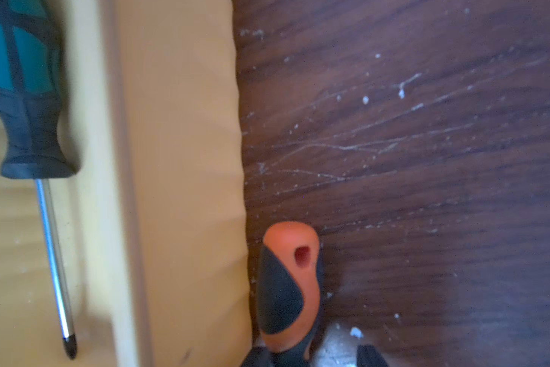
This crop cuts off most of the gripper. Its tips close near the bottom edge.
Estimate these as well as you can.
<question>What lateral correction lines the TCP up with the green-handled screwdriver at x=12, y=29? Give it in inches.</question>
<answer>left by 5.4</answer>
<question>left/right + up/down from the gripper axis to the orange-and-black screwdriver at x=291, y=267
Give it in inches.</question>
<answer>left by 0.2 / up by 1.4</answer>
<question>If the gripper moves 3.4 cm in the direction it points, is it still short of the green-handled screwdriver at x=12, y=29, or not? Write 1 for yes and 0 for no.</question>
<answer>1</answer>
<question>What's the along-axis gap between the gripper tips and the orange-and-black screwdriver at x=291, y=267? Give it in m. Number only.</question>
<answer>0.007</answer>
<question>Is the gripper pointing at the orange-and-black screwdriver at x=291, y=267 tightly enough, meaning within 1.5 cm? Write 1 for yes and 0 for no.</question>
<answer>0</answer>
